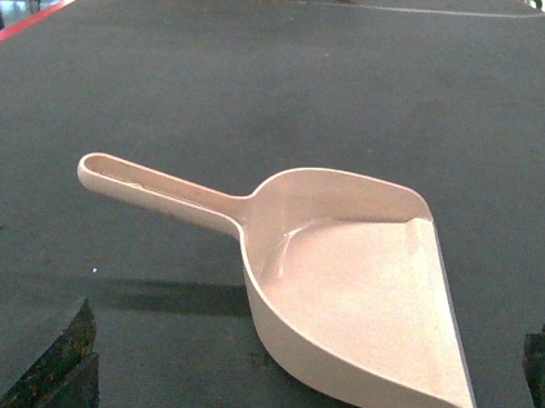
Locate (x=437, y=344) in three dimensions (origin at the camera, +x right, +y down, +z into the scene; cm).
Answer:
(11.3, 9.6, 35.6)

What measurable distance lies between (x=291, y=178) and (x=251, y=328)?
0.133 meters

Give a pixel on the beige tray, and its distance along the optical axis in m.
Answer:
(353, 279), 0.414 m

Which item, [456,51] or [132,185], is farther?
[456,51]

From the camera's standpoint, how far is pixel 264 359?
13.67 inches

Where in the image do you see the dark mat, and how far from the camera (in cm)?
[244, 85], 80.3 cm

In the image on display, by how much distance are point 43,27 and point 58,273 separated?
816 millimetres

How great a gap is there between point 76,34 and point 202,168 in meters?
0.615

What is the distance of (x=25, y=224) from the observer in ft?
1.526

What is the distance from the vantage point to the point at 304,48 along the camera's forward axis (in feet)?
3.274

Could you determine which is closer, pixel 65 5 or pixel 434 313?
pixel 434 313

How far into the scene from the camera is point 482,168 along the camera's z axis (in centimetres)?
60.2

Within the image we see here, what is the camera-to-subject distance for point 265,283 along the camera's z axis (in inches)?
15.86

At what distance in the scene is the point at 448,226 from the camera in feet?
1.609

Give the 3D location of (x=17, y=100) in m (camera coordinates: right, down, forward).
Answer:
(-0.352, -0.144, 0.714)

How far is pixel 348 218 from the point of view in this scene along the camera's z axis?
480mm

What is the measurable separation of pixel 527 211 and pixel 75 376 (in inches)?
20.55

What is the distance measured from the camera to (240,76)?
2.749 feet
